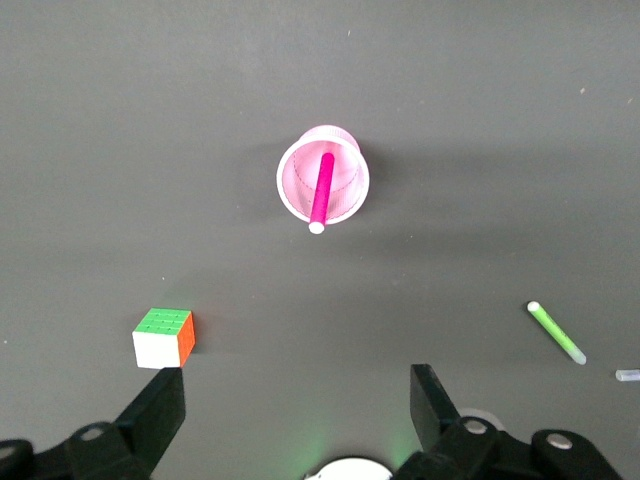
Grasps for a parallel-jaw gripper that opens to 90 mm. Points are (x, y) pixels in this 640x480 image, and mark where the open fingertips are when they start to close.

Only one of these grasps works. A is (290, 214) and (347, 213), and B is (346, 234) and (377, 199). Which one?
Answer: A

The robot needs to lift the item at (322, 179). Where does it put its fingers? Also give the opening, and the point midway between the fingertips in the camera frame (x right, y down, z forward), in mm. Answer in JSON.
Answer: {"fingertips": [[291, 221], [346, 198]], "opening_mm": 61, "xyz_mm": [-5, -34, 389]}

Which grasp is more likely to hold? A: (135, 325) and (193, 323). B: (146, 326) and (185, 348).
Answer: A

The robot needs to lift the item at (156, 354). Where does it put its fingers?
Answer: [[136, 323], [195, 351]]

